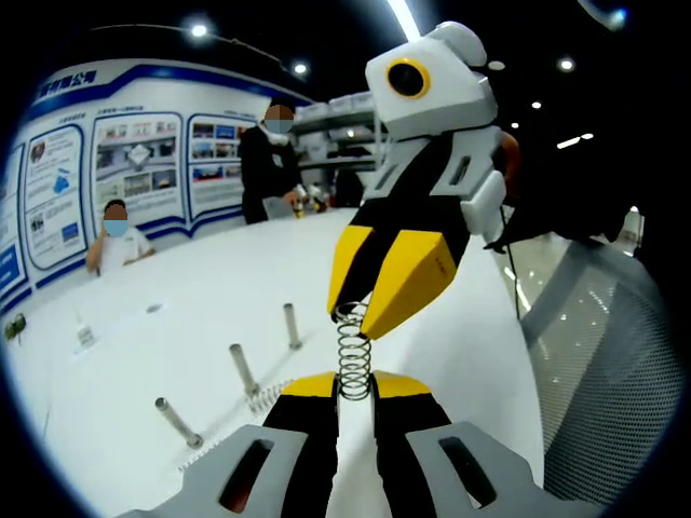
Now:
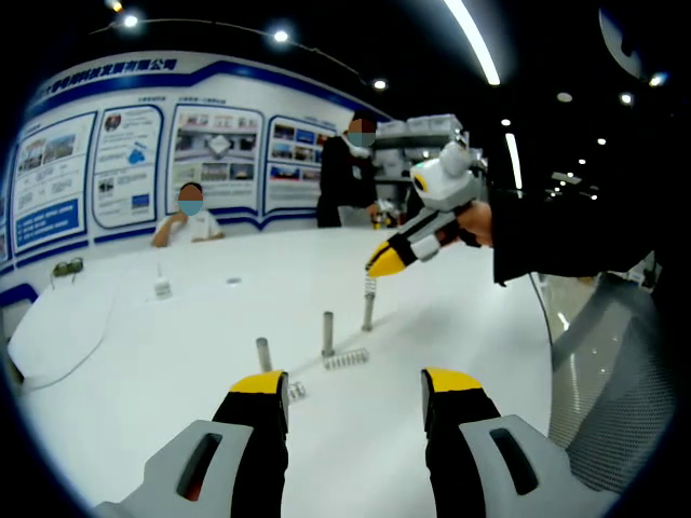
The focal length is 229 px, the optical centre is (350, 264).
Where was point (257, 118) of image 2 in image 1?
[175, 120]
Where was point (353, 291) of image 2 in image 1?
[278, 297]
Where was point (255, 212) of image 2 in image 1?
[182, 219]
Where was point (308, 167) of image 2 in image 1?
[230, 163]
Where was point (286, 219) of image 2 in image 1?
[214, 221]
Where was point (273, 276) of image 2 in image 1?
[193, 294]
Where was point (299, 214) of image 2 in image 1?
[226, 214]
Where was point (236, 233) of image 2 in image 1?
[167, 246]
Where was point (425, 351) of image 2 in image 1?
[371, 363]
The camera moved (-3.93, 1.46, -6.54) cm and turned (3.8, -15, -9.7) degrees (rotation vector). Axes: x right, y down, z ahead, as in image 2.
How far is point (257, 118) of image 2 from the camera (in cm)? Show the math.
Match in image 1: (175, 120)
Lens distortion: too large to triangulate
Depth by eye ≈ 185.0 cm
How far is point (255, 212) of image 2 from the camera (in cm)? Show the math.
Match in image 1: (182, 219)
Lens distortion: too large to triangulate
Depth by eye ≈ 217.6 cm
